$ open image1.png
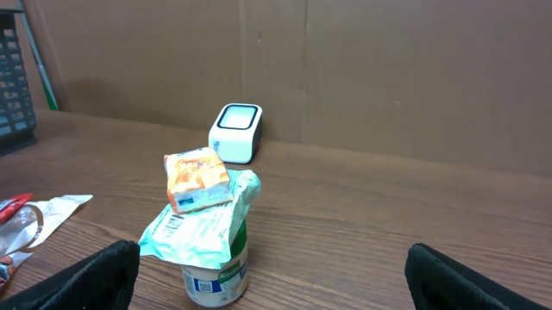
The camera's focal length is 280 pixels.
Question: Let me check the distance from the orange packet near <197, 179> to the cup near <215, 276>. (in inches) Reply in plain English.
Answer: Around 3.5 in, point to point.

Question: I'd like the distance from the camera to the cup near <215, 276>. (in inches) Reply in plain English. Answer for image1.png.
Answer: Somewhere near 9.9 in.

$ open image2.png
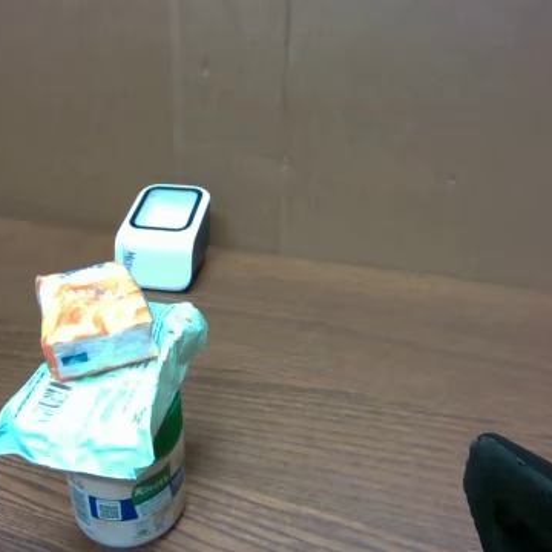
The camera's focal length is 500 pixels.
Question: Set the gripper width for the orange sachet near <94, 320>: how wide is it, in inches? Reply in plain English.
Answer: About 2.1 in, judging by the image.

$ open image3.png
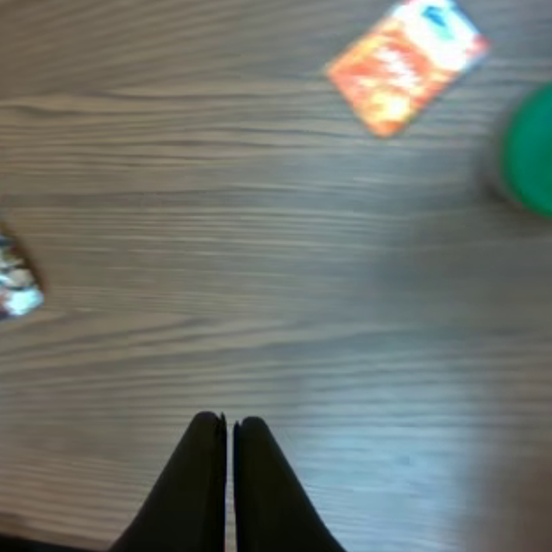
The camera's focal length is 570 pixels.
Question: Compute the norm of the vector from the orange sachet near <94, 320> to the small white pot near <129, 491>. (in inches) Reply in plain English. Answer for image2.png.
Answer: Close to 3.5 in.

